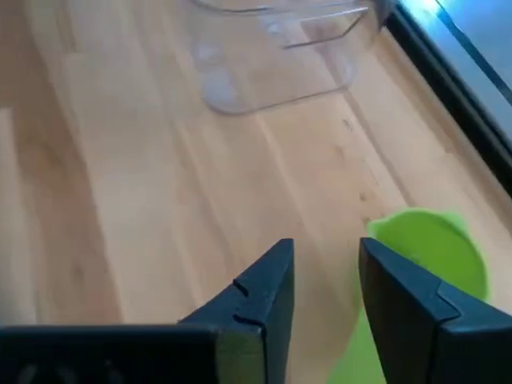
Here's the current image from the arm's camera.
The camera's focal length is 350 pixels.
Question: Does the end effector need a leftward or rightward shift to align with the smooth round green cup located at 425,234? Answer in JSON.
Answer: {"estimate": "right"}

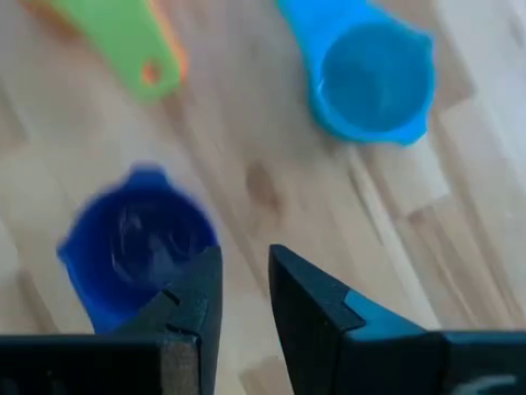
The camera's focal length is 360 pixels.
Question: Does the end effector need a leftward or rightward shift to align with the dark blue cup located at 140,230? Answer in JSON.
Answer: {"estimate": "left"}

